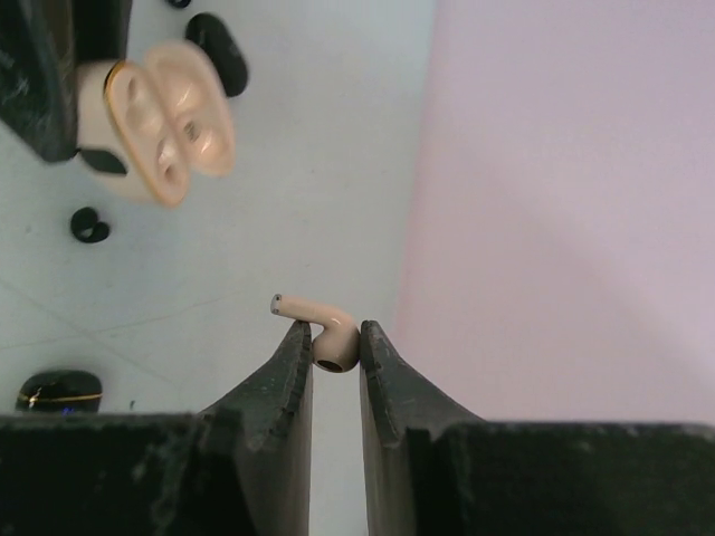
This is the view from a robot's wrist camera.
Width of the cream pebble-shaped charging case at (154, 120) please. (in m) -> My estimate is 0.051 metres.
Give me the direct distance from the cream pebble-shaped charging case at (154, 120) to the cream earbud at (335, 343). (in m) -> Roughly 0.095 metres in a straight line.
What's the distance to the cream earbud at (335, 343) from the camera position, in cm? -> About 14.4 centimetres from the camera.
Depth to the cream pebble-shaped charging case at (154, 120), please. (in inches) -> It's about 6.3 inches away.
